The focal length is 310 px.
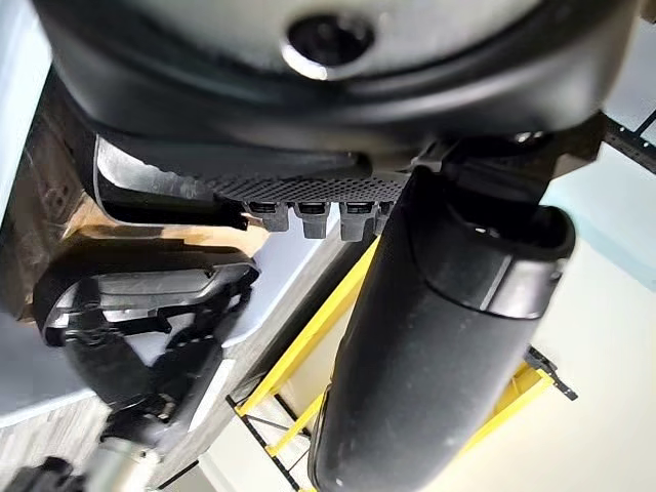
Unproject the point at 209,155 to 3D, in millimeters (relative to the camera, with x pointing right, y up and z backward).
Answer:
(-26, 20, -61)

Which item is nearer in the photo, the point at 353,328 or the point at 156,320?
the point at 353,328

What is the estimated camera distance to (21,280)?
328mm

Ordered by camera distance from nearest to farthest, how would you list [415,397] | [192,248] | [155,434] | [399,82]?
1. [399,82]
2. [415,397]
3. [155,434]
4. [192,248]

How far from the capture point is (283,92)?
4.9 centimetres

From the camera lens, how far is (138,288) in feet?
1.18

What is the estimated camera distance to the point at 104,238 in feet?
1.10

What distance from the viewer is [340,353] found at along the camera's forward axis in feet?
0.30

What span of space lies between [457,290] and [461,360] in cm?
1.7

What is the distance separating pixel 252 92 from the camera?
4.9 centimetres

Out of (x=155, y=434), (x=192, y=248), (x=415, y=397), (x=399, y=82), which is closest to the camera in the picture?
(x=399, y=82)

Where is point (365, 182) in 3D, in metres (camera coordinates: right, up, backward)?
(0.007, 0.024, -0.099)

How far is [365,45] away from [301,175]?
0.03 metres

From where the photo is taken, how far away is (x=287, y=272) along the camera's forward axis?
541 mm

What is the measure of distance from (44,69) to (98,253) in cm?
21.2

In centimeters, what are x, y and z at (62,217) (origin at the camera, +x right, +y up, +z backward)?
(-27.9, 4.2, -31.0)

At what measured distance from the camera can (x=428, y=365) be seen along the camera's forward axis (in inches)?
2.73

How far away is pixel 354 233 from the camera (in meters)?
0.16

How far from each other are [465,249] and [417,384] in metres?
0.03

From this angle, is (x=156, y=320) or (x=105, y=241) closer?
(x=105, y=241)

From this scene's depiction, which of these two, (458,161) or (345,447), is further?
(345,447)

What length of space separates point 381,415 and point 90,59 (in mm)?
91

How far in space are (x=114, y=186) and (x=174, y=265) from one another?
4.59 inches
